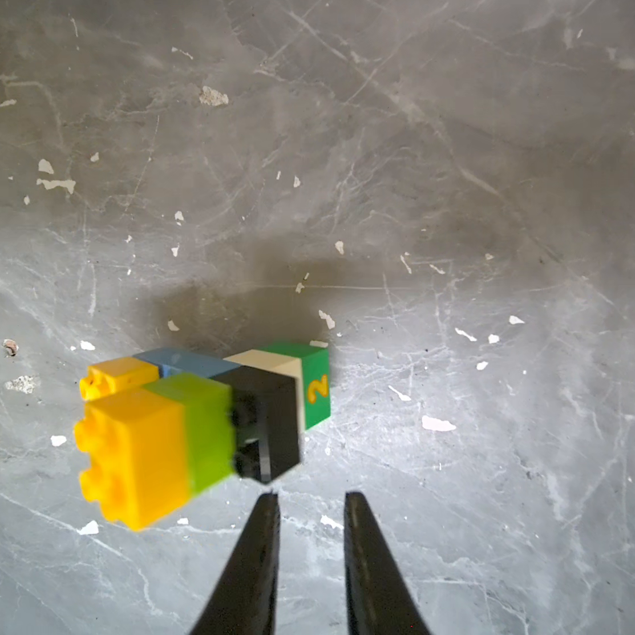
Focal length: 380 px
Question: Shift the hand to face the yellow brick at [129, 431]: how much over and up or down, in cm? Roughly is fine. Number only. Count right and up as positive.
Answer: -5, 0

